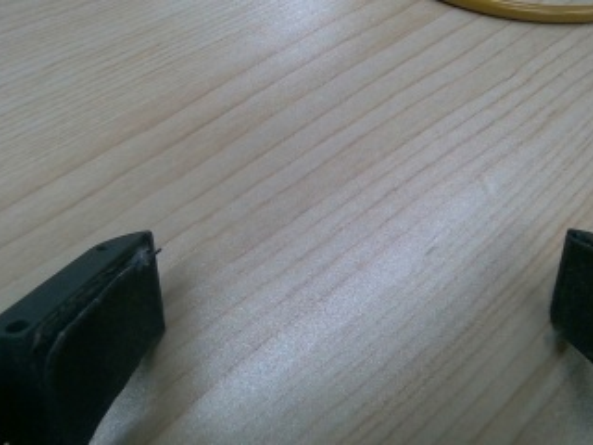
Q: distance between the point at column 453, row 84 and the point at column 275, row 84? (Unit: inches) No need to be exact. 2
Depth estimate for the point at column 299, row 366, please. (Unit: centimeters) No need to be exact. 9
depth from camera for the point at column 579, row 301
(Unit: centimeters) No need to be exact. 7
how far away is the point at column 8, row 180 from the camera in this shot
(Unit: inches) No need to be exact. 5
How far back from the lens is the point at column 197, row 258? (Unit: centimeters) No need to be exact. 11
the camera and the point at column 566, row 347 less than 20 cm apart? yes
